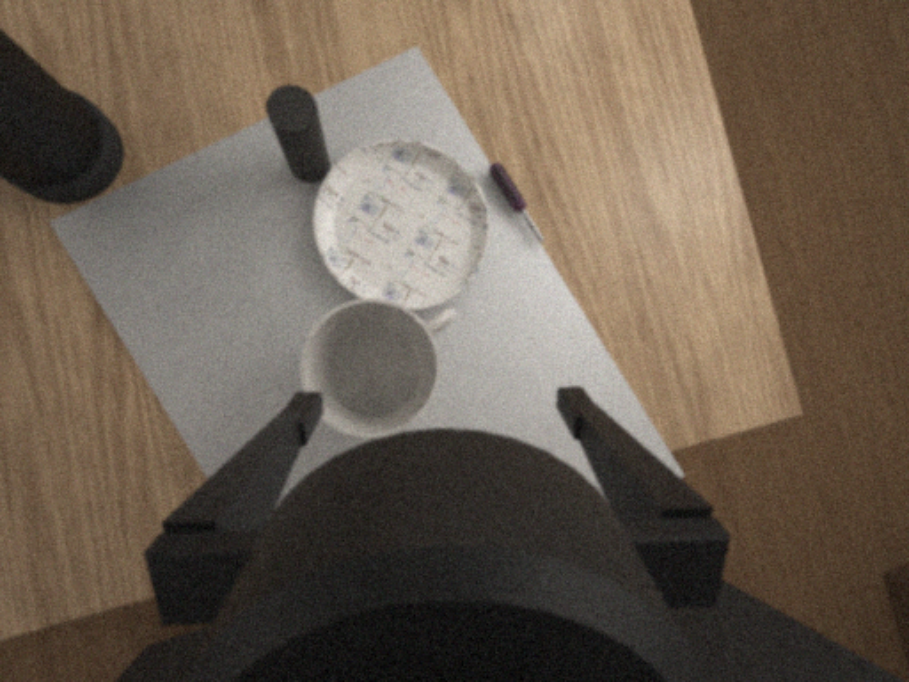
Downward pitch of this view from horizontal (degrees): 80
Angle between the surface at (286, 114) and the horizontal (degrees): 0
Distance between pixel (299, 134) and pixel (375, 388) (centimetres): 20.5
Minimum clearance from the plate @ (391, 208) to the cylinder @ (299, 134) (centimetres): 0.6
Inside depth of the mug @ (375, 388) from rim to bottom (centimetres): 8.1
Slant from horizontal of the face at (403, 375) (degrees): 0
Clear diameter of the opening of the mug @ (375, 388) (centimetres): 9.1
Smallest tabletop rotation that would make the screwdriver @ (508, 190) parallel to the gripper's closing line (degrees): 58
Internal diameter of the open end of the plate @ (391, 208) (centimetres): 14.9
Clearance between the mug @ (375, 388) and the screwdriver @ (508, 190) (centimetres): 12.0
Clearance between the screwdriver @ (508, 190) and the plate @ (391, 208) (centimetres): 2.0
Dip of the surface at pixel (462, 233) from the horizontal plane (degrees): 2
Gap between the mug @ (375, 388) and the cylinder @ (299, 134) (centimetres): 12.8
